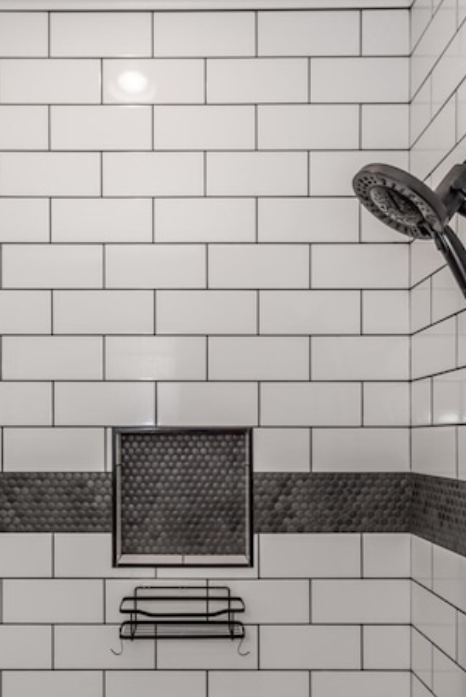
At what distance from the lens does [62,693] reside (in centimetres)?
178

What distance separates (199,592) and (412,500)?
0.54 metres

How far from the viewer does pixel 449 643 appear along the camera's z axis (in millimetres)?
1567

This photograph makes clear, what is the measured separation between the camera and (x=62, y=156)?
1956mm

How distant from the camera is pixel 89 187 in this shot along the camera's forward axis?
6.39ft

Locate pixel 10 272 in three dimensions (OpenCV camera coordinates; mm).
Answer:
(-520, -171, 1915)

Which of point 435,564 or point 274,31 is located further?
point 274,31

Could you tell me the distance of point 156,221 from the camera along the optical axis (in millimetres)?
1945

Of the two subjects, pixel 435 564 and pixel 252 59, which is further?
pixel 252 59

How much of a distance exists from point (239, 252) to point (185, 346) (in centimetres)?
25

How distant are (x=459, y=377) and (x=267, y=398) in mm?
479

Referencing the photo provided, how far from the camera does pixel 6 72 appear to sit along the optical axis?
77.9 inches

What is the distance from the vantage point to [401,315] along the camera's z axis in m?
1.95

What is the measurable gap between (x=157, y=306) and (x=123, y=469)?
39 centimetres

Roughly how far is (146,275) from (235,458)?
47cm

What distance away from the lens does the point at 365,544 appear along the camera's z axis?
73.5 inches

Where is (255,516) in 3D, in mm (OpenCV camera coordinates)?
(52, 392, 1863)

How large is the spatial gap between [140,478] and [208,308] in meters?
0.43

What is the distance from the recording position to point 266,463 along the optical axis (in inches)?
74.3

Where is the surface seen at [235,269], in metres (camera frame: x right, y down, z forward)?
(0.00, -0.17, 1.94)
